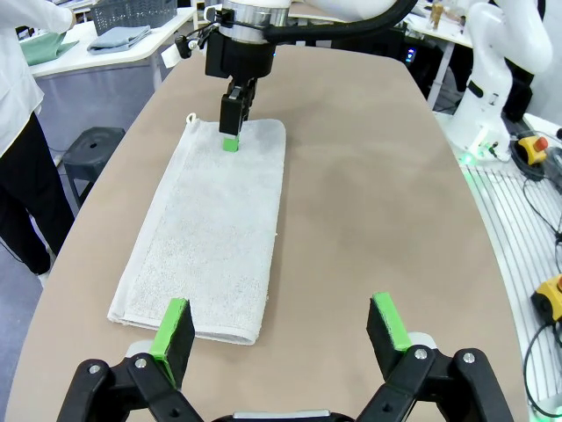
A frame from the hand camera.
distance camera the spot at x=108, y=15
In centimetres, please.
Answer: approx. 87.6 centimetres
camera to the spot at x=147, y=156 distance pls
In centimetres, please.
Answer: approx. 47.5 centimetres
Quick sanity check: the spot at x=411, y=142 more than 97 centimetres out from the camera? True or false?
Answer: false
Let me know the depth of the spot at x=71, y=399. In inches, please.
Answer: approx. 2.6 inches
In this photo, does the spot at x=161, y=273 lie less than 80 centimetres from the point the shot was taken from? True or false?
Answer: true
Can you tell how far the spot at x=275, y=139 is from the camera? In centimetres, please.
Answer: approx. 50.8 centimetres
